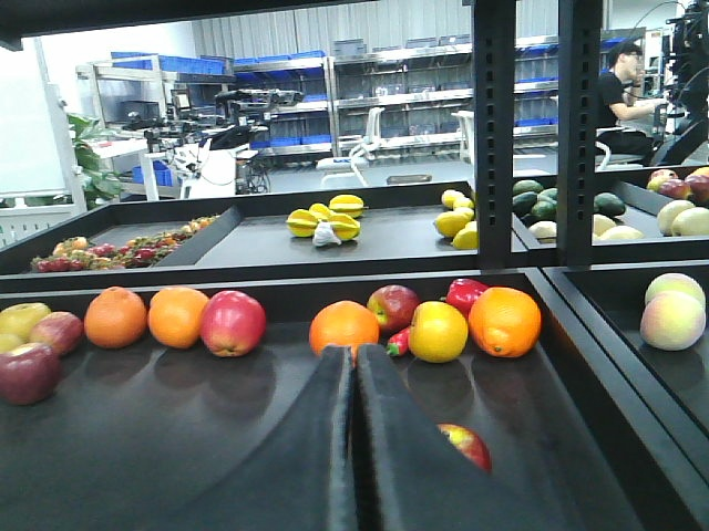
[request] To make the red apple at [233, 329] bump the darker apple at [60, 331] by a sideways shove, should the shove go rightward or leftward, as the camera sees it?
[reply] Leftward
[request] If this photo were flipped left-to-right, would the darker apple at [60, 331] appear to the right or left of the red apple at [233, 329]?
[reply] Right
